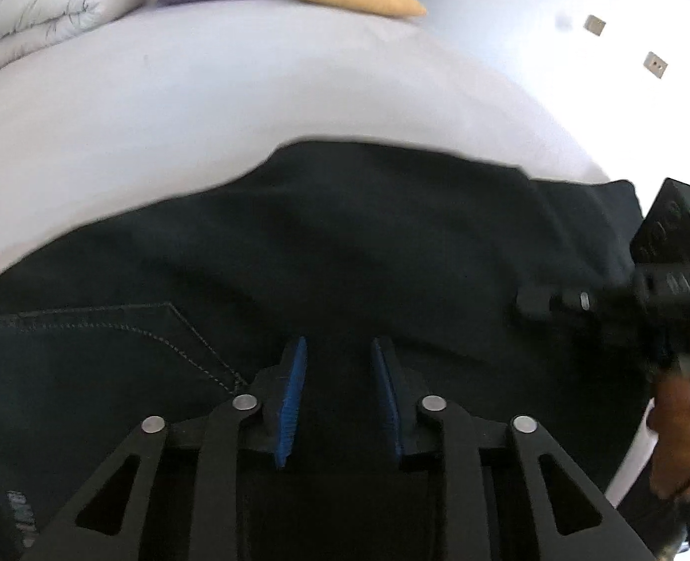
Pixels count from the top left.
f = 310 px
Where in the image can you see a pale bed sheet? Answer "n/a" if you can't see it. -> (x=197, y=108)
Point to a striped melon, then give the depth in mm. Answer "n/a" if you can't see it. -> n/a
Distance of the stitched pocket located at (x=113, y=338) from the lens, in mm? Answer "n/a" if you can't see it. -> 102mm
